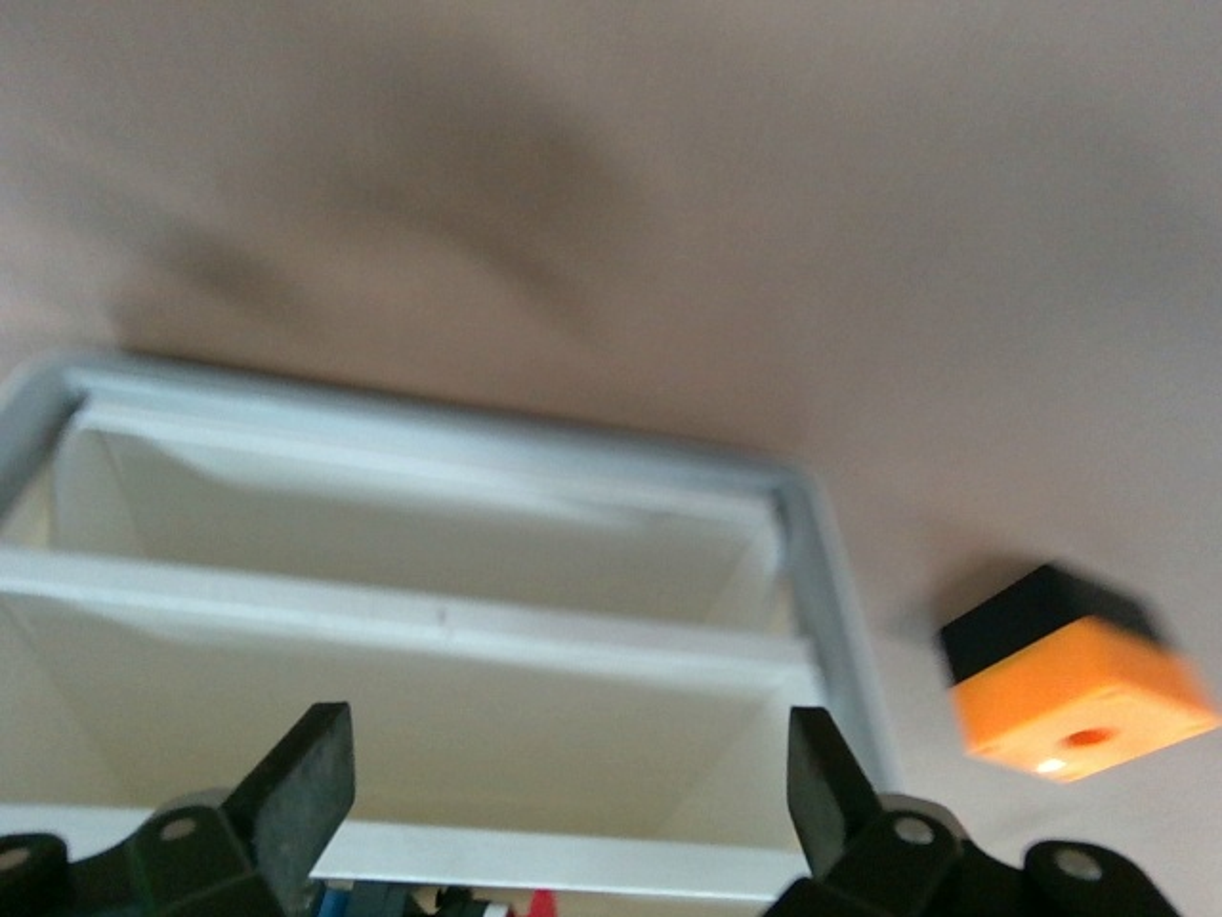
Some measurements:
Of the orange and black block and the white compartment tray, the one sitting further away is the orange and black block.
